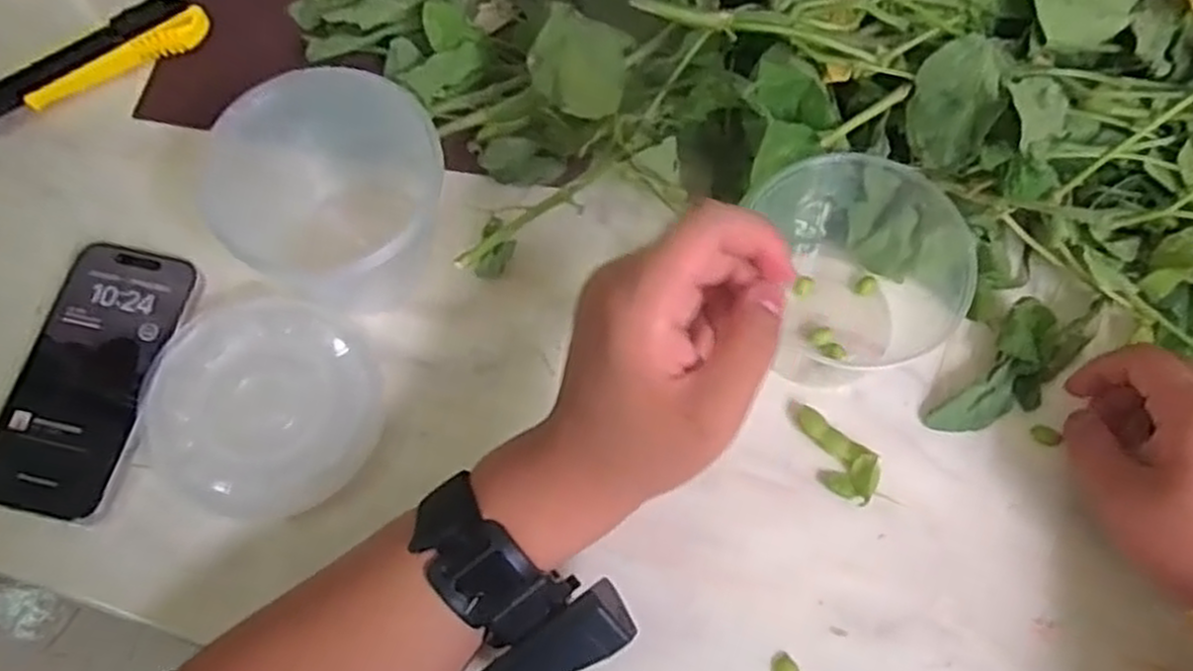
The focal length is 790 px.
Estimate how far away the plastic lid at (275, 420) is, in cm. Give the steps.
Edge pixels: (139, 406), (383, 406)
Actual size ≈ 12.5 cm
Size in the image = 383 - 139 = 244 px
Distance = focal length × actual size / size in the image = 790 × 12.5 / 244 = 40.5 cm
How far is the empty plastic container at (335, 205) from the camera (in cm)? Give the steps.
Edge pixels: (341, 66), (341, 309)
Actual size ≈ 12.5 cm
Size in the image = 309 - 66 = 243 px
Distance = focal length × actual size / size in the image = 790 × 12.5 / 243 = 40.6 cm
